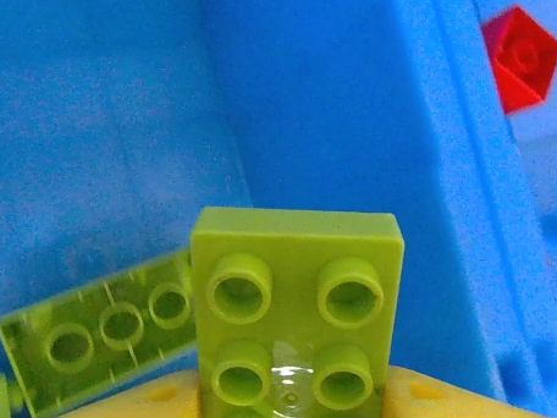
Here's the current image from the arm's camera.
**What's the straight distance from the spot at pixel (169, 7) over to the lime green lego at (296, 323)?**
It comes to 157 mm.

**How far away does the spot at pixel (177, 7) sit from the point where this was shot?**
The spot at pixel (177, 7) sits about 189 mm away.

**What's the depth of the long green brick at (104, 334) in this frame?**
It's about 148 mm away.

**Compute the depth of the lime green lego at (296, 323) in camera coordinates.**
Estimated at 73 mm.

**What's the distance to the spot at pixel (403, 357) from the camera position?**
Somewhere near 124 mm.

**From the camera, how far is the spot at pixel (169, 7)?**
It's about 188 mm away.

**whether the spot at pixel (139, 3) is farther from the viewer than the spot at pixel (266, 4)**
Yes.

